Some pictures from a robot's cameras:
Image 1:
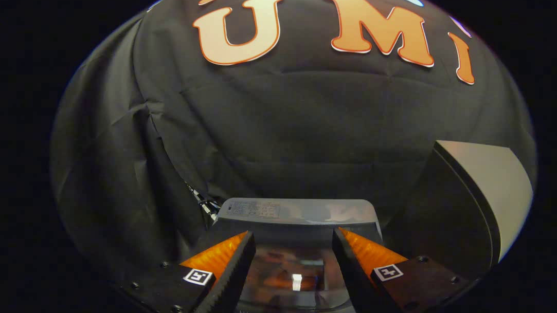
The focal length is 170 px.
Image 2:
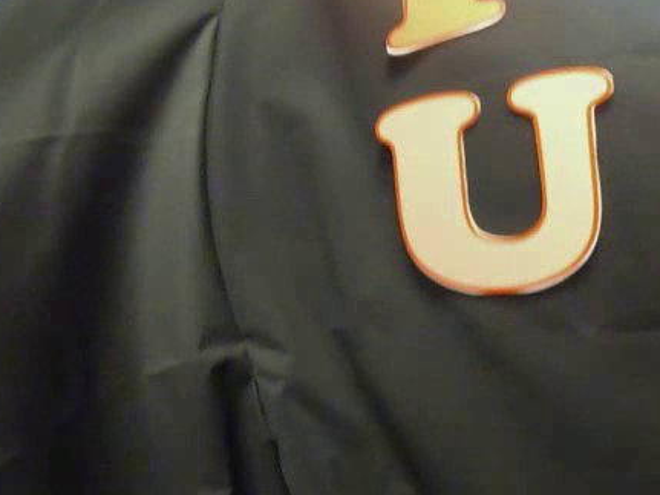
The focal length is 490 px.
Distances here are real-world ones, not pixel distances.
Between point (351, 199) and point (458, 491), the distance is 14.0 inches.
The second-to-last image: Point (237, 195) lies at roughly 19.9 inches from the camera.
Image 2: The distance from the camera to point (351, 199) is 19.8 inches.
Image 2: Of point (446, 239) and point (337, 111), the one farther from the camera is point (337, 111).
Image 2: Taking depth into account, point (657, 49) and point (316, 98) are 13.8 inches apart.
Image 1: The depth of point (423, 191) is 13.0 inches.
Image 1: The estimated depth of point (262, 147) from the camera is 15.4 inches.
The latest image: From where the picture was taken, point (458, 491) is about 17.2 inches away.
